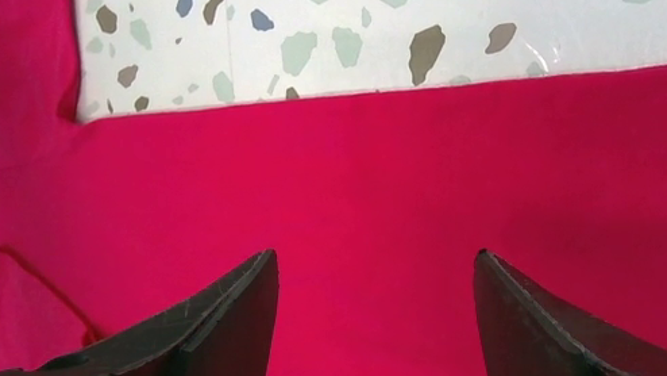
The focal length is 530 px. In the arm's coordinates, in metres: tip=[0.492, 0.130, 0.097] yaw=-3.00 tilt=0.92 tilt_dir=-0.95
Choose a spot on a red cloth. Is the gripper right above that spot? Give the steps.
Red cloth: at (640, 191)
Spot straight below the gripper: (477, 227)
Offset right in the picture ≈ 0.060 m
Offset up in the picture ≈ 0.017 m
Picture right, in the arm's axes = (cos(yaw), sin(yaw)) = (cos(-3.00), sin(-3.00)) = (-0.990, -0.141)
Picture up, in the arm's axes = (-sin(yaw), cos(yaw)) = (0.141, -0.990)
Move = offset right × picture right + offset up × picture up = 0.060 × (-0.990, -0.141) + 0.017 × (0.141, -0.990) = (-0.057, -0.025) m
Target = tip + move = (0.492, 0.130) + (-0.057, -0.025) = (0.435, 0.105) m
Length of the move = √((-0.057)² + (-0.025)²) = 0.062 m
Lined up (within 0.02 m)? 0.062 ≥ 0.02, so no
